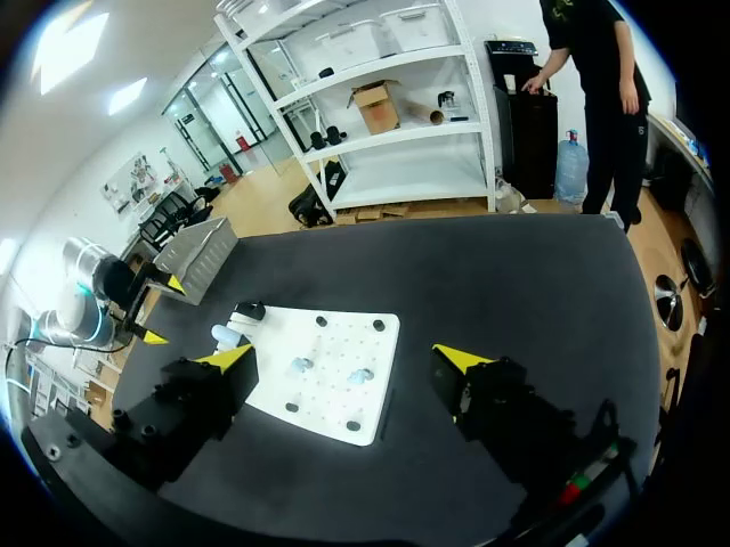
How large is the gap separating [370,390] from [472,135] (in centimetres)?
180.7

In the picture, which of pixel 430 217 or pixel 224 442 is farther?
pixel 430 217

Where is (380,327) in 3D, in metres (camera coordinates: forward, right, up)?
(0.279, 0.034, -0.073)

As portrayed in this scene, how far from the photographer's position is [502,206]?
4.064 feet

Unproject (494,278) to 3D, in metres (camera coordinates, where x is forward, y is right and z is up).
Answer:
(0.267, 0.181, -0.016)

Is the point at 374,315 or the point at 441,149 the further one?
the point at 441,149

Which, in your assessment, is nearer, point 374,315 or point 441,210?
point 374,315

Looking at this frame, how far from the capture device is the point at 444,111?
3.702 feet

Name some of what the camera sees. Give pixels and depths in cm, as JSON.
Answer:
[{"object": "grey box", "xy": [205, 260], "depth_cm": 49.9}]

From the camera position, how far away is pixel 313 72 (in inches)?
50.42

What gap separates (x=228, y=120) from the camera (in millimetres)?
3266

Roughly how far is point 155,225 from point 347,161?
3.067m

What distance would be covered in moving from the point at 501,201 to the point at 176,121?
4.833 metres

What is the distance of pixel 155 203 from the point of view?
301.2 centimetres

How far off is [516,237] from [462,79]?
1.470m

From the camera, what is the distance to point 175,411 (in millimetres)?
45

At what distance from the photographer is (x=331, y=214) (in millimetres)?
1782

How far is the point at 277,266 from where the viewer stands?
450 millimetres
